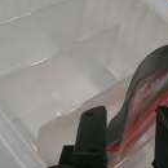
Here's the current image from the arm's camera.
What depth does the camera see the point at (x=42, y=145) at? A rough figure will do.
Roughly 0.20 m.
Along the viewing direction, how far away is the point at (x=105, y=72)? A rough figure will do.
Roughly 0.31 m.
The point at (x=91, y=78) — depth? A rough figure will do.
Roughly 0.30 m.
